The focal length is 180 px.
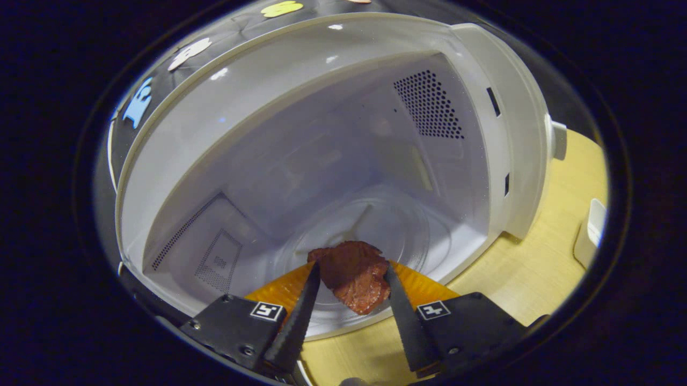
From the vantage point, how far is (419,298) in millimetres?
73

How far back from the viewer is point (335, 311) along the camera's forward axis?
147mm

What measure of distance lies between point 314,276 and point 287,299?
40mm

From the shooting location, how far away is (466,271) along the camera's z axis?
0.148 meters

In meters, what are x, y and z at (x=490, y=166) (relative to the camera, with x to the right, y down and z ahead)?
(0.108, -0.027, 0.092)

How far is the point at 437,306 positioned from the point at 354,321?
114 mm

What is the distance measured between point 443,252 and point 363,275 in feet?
0.302

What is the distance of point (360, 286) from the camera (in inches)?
4.30

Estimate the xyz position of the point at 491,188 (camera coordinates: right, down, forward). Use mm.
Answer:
(120, -9, 103)

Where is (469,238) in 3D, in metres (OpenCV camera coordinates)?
(0.129, 0.048, 0.140)

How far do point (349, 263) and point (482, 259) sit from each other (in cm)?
16.6

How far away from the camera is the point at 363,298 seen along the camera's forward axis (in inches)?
4.04

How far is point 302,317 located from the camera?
0.230ft

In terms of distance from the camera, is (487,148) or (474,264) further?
(474,264)

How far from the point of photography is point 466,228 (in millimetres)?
151

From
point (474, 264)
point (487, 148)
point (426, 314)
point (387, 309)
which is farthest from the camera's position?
point (474, 264)

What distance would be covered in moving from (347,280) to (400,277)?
1.55 inches

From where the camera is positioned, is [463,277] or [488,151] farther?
[463,277]

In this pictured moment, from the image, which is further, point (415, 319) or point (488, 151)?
point (488, 151)

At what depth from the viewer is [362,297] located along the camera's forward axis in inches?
4.07

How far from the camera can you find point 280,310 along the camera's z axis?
61 mm

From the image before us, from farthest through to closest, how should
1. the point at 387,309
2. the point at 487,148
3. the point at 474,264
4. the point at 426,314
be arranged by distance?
the point at 474,264, the point at 387,309, the point at 487,148, the point at 426,314

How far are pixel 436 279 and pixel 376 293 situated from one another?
6.8 centimetres
